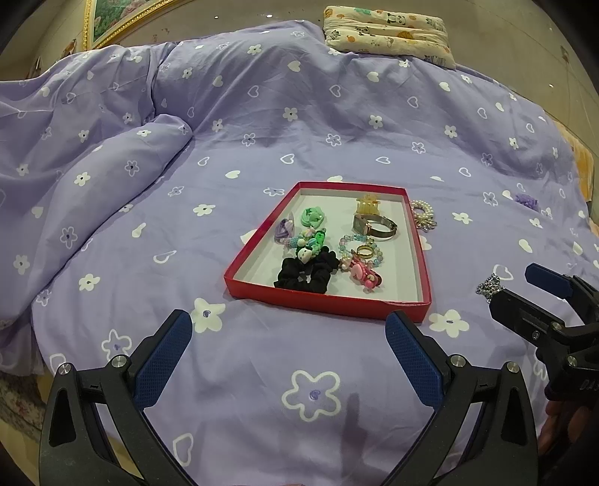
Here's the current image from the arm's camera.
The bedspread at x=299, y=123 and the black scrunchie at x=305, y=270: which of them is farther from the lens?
The bedspread is more distant.
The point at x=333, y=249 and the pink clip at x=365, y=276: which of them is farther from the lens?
The point at x=333, y=249 is more distant.
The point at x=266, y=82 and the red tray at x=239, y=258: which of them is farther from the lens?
The point at x=266, y=82 is more distant.
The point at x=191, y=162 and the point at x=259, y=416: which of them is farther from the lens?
The point at x=191, y=162 is more distant.
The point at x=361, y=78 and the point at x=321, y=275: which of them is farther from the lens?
The point at x=361, y=78 is more distant.
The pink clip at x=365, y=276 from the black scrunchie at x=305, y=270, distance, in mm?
66 mm or so.
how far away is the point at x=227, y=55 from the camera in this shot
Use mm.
It's about 515 mm away.
